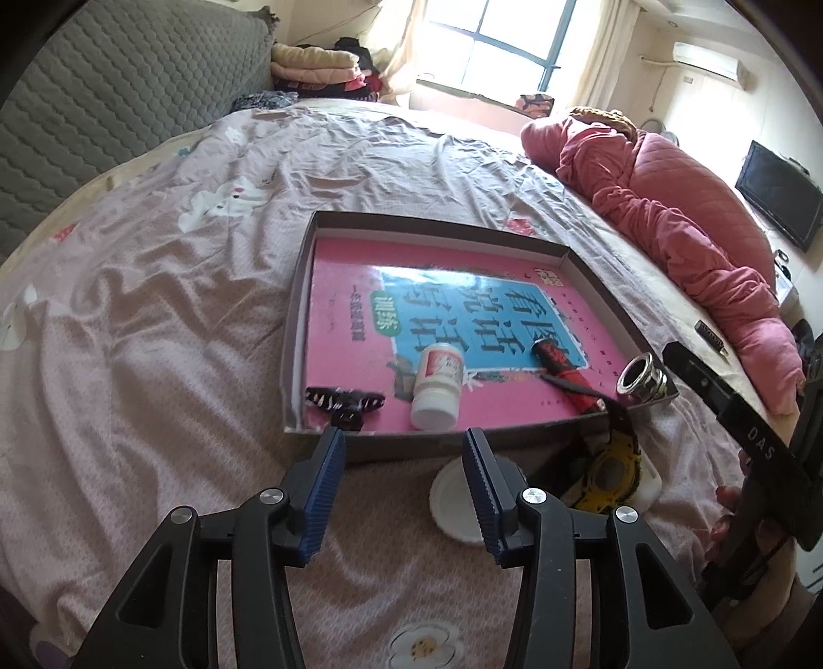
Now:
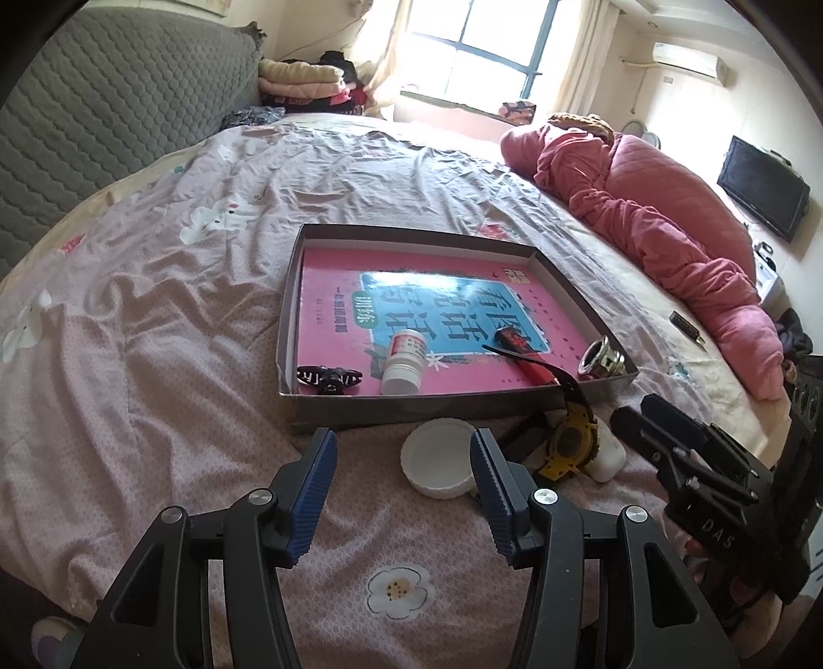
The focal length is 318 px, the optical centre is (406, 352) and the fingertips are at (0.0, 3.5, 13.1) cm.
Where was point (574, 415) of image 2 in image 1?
[617, 444]
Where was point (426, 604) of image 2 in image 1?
[453, 661]
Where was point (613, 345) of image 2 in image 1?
[656, 363]
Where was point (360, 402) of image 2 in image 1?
[385, 441]
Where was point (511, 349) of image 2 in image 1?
[550, 365]
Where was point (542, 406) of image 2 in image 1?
[582, 431]
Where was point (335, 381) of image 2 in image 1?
[352, 410]
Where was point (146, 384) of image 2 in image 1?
[131, 398]
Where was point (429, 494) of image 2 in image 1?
[460, 540]
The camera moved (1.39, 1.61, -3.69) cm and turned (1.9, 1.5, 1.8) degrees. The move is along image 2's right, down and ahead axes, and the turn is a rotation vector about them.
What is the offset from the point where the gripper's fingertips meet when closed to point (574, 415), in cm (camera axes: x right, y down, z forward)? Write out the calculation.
Same point in image 1: (617, 444)
Lens distortion: too large to triangulate
Estimated depth ≈ 21.2 cm
Right of the camera ≈ 12.7 cm
Down from the camera ≈ 4.7 cm
From the fingertips = (right, down, depth) - fingertips = (12.7, 4.7, 21.2) - (0.0, 3.5, 13.1) = (12.7, 1.2, 8.1) cm
Between the fingers? no
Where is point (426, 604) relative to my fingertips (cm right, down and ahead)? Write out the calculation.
Same point in image 1: (453, 661)
Lens distortion: too large to triangulate
Estimated depth ≈ 12.8 cm
Right of the camera ≈ 1.1 cm
Down from the camera ≈ 13.2 cm
From the fingertips = (right, down, depth) - fingertips = (1.1, 13.2, 12.8) - (0.0, 3.5, 13.1) = (1.1, 9.7, -0.3) cm
Between the fingers? no
